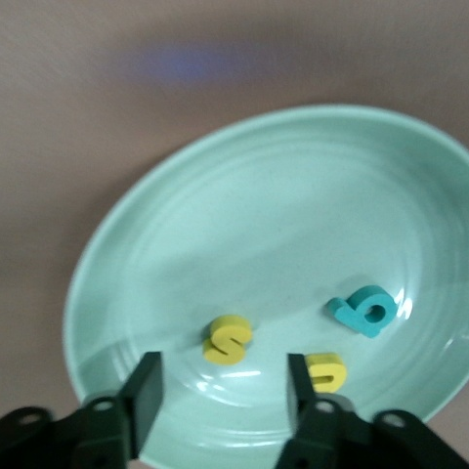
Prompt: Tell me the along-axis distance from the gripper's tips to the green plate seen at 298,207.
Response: 0.009 metres

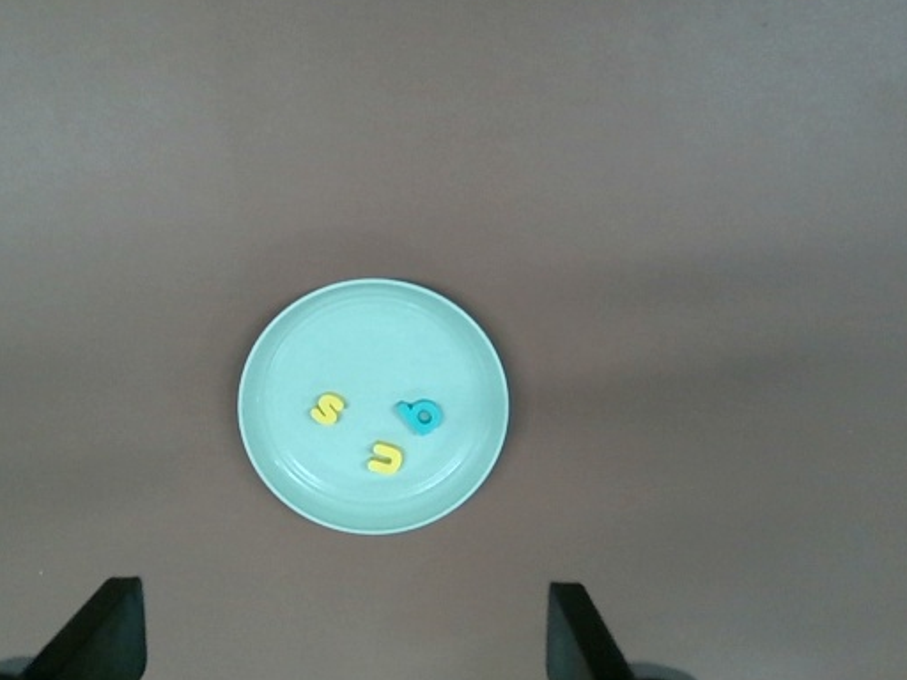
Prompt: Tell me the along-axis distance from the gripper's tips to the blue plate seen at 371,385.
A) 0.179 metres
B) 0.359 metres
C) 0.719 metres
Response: B)

